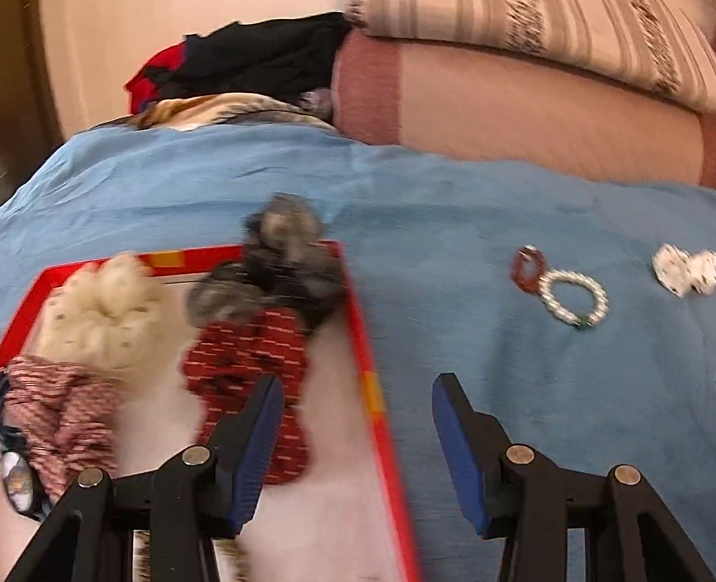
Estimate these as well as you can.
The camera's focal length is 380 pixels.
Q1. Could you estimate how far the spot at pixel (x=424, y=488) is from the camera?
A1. approx. 17.0 centimetres

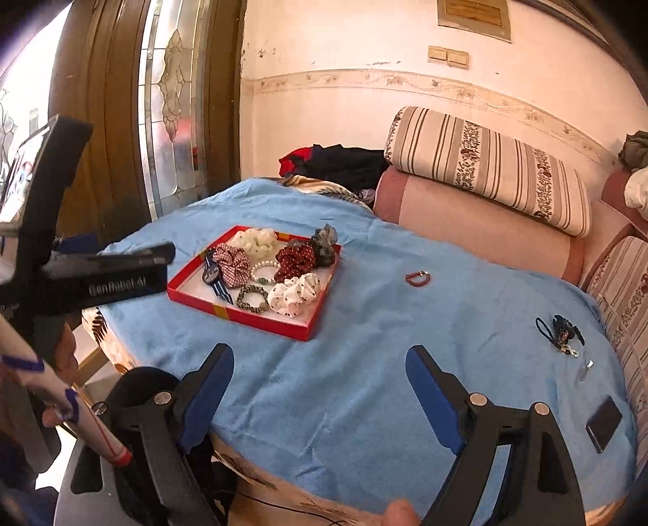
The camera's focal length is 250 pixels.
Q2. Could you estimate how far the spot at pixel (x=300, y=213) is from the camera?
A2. approx. 73.7 centimetres

